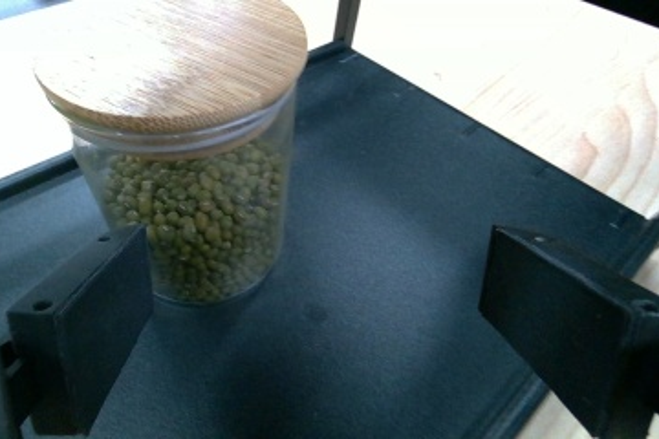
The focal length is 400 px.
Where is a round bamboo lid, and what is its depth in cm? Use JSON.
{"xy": [171, 66], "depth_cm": 8.8}
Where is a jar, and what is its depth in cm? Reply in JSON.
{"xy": [171, 90], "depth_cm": 8.4}
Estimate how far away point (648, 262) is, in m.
0.184
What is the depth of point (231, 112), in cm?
8.3
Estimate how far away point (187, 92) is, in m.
0.083
